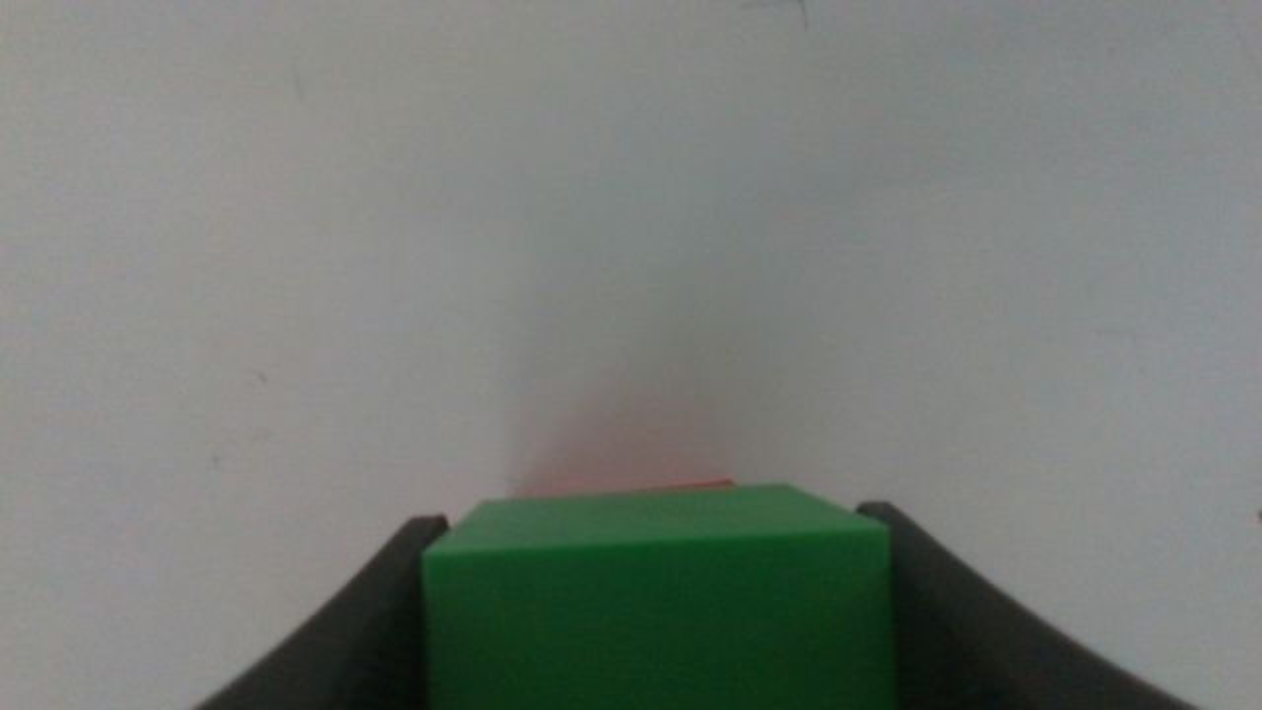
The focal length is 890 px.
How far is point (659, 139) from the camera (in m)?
0.196
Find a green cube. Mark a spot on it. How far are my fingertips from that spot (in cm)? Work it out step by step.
Where the fingertips would meet: pixel (668, 574), depth ≈ 11.9 cm
Green cube: pixel (663, 600), depth ≈ 10.0 cm
Ahead = object depth − fingertip depth = 10.0 − 11.9 = -1.9 cm
Right of the fingertips ≈ -0.1 cm
Down from the fingertips ≈ -0.2 cm
Straight-line distance = √(ahead² + right² + down²) = √((-1.9)² + (-0.1)² + (-0.2)²) = 1.9 cm
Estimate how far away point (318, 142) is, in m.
0.194
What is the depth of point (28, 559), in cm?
18.5
